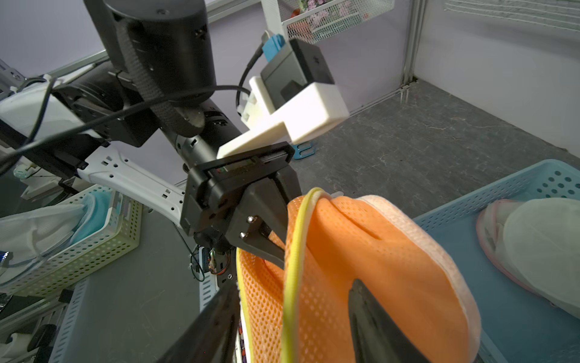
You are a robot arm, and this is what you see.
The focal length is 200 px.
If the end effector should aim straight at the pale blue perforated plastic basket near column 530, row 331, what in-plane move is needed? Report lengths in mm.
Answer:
348 to the right / 235 down
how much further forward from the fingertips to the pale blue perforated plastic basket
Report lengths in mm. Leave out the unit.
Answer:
111
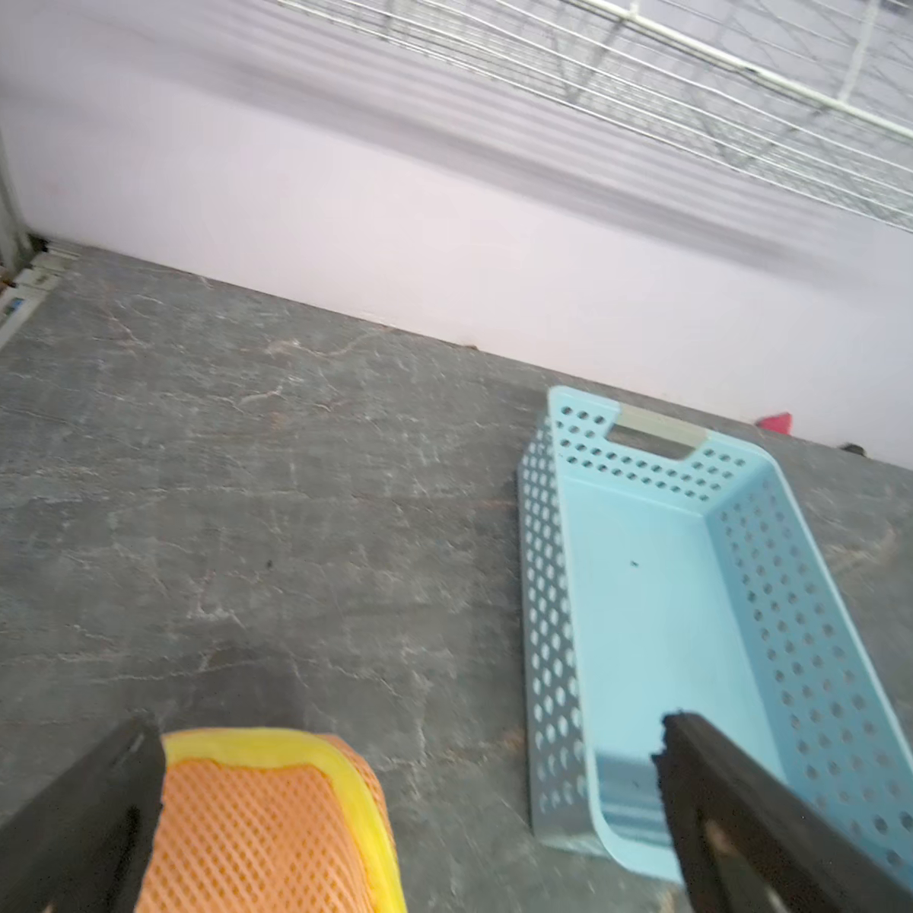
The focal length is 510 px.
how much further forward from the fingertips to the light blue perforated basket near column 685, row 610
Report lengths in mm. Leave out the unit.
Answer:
253
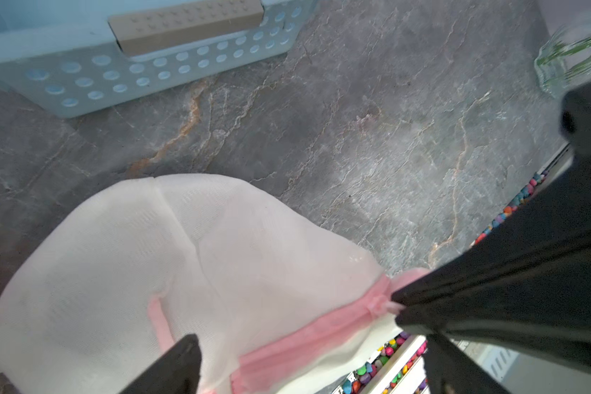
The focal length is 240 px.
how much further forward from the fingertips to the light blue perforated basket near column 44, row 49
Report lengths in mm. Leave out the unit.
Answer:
59
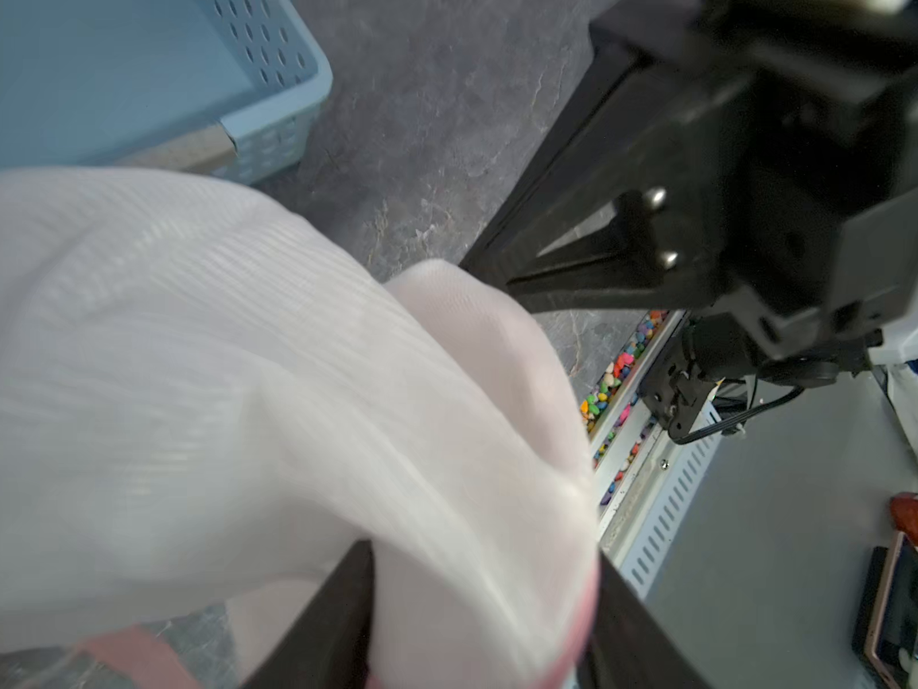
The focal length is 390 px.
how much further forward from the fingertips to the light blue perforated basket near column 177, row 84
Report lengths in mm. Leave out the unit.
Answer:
226
